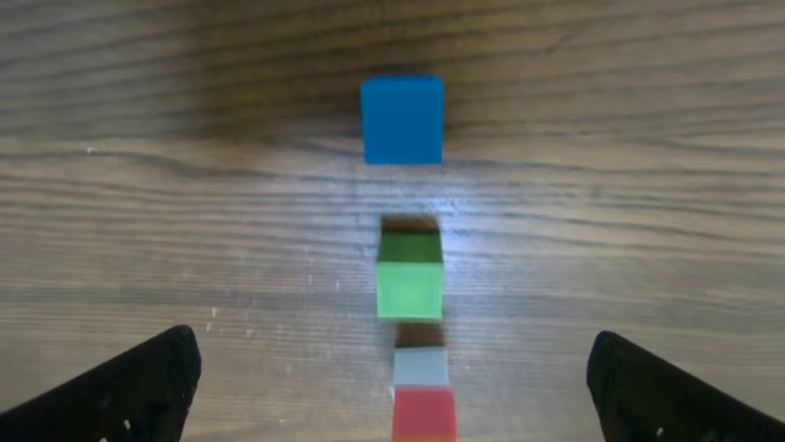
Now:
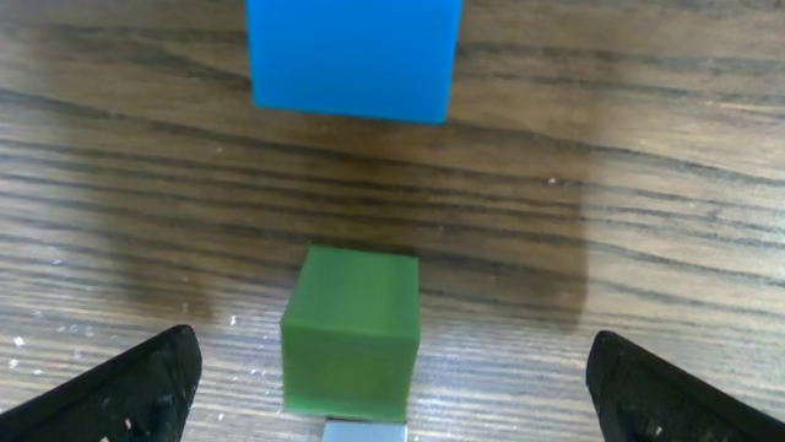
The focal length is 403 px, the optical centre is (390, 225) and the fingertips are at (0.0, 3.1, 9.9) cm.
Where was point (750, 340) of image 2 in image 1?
[637, 265]
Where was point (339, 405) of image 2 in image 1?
[406, 311]
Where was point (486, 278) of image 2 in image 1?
[479, 241]
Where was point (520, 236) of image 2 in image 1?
[493, 215]
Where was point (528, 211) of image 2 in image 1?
[494, 201]
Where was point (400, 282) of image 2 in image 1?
[432, 244]
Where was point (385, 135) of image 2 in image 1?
[416, 170]
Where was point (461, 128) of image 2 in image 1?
[453, 162]
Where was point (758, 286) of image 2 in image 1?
[635, 230]
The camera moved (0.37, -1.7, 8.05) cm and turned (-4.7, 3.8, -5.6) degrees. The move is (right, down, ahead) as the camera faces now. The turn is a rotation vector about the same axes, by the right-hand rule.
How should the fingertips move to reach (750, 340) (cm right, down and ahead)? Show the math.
Match in image 1: (637, 265)
Lens distortion: small
Corrected for the turn = (637, 265) rotated by (4.7, -3.8, 5.6) degrees = (597, 253)
Parallax in x = 597 - 750 = -153 px
Pixels from centre = 597 - 390 = 207 px
Depth = (focal length * move right - pixels from centre * move ahead) / parallax = (403 * 0.37 - 207 * 8.05) / (-153) = (149.11 - 1666.35) / (-153) = -1517.24 / (-153) = 9.9 cm
Right of the camera = (x - centre x) * depth / focal length = (750 - 390) * 9.9 / 403 = 8.8 cm
Down from the camera = (y - centre y) * depth / focal length = (340 - 225) * 9.9 / 403 = 2.8 cm
From the fingertips = (right, down, depth) - fingertips = (8.8, 2.8, 9.9) - (0.0, 3.1, 9.9) = (8.8, -0.3, 0.0) cm
Would closing now pinch that exact spot? no
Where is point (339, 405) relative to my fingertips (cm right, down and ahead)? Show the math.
Match in image 1: (406, 311)
Lens distortion: small
Corrected for the turn = (406, 311) rotated by (4.7, -3.8, 5.6) degrees = (372, 277)
Parallax in y = 277 - 405 = -128 px
Pixels from centre = 277 - 225 = 52 px
Depth = (focal length * move down - pixels from centre * move ahead) / parallax = (403 * (-1.7) - 52 * 8.05) / (-128) = (-685.1 - 418.6) / (-128) = -1103.7 / (-128) = 8.6 cm
Right of the camera = (x - centre x) * depth / focal length = (339 - 390) * 8.6 / 403 = -1.1 cm
Down from the camera = (y - centre y) * depth / focal length = (405 - 225) * 8.6 / 403 = 3.8 cm
From the fingertips = (right, down, depth) - fingertips = (-1.1, 3.8, 8.6) - (0.0, 3.1, 9.9) = (-1.1, 0.7, -1.3) cm
Would closing now pinch that exact spot? yes
